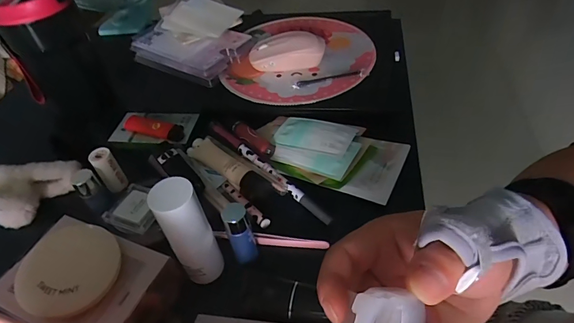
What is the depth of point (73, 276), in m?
0.272
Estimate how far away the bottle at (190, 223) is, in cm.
28.2
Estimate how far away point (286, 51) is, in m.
0.465
